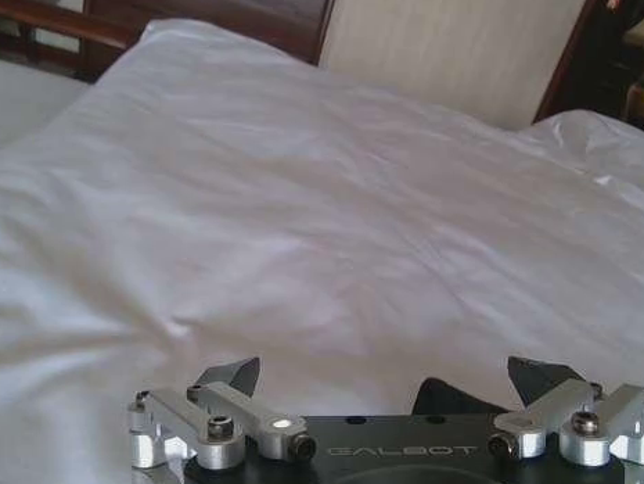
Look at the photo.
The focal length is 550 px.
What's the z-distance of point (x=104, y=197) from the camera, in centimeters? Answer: 40.6 centimeters
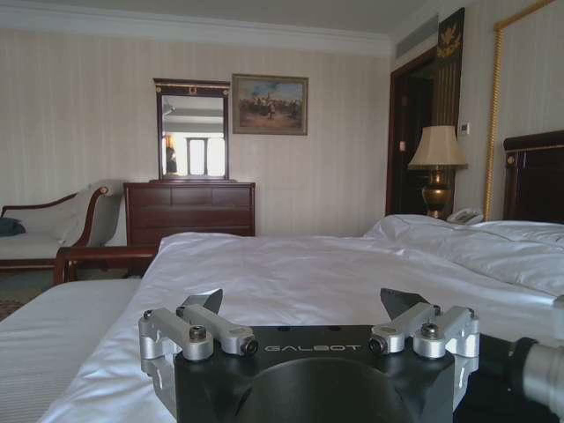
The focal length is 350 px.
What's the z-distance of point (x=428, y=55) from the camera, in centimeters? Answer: 314.9 centimeters
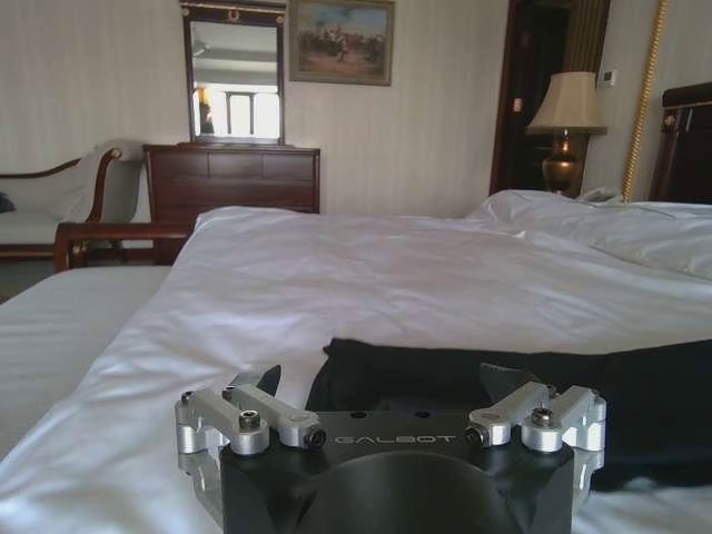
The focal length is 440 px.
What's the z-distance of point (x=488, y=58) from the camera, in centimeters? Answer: 359.9 centimeters
